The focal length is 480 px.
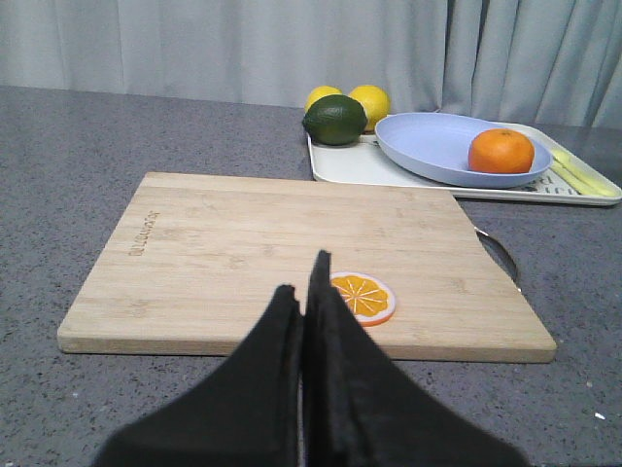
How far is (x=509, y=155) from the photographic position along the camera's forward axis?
1.811ft

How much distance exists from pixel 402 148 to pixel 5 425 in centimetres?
55.0

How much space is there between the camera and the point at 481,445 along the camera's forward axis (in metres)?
0.060

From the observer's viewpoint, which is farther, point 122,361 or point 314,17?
point 314,17

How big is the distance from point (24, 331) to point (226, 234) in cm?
16.1

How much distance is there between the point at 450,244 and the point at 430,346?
13.6 cm

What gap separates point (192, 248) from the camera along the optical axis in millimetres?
389

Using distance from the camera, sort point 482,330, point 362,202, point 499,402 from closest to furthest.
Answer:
point 499,402, point 482,330, point 362,202

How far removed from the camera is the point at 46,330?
32.0 centimetres

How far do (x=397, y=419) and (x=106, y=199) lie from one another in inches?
18.44

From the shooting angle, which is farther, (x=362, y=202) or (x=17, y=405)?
(x=362, y=202)

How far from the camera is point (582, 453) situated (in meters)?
0.273

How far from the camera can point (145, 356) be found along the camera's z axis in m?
0.308

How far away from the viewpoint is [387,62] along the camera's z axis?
796 mm

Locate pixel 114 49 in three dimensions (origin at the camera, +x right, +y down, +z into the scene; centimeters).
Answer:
(-30.8, -25.4, 74.9)

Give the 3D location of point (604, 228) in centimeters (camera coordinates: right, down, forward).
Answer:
(31.7, 1.8, 52.1)

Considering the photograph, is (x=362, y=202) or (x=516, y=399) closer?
(x=516, y=399)

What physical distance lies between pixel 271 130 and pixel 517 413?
0.509 m

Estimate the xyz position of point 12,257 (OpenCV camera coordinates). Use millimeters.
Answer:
(-240, 36, 386)

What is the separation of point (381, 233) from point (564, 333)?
0.164 m

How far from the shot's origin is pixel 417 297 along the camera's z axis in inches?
14.18

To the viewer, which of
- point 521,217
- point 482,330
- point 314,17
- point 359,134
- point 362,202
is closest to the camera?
point 482,330

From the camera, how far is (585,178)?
62.0cm
